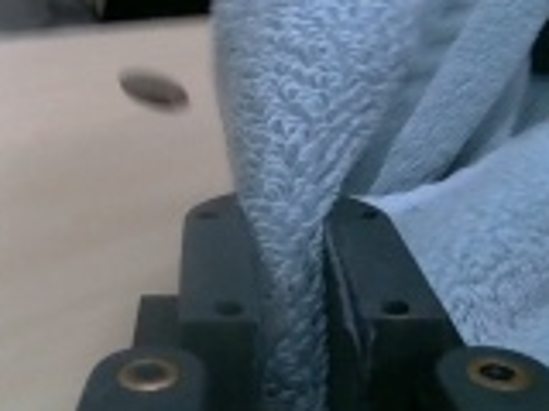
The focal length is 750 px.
The z-distance from the camera to the spot at pixel (310, 101) is 12.5cm.
The estimated depth of the spot at pixel (475, 364) from the camera is 7.3cm.
The camera is separated from the spot at pixel (60, 337) by 30.6cm.
The camera is separated from the spot at pixel (293, 90) by 12.5cm.
The spot at pixel (12, 340) and the spot at pixel (60, 337) sit about 2.0cm from each other.
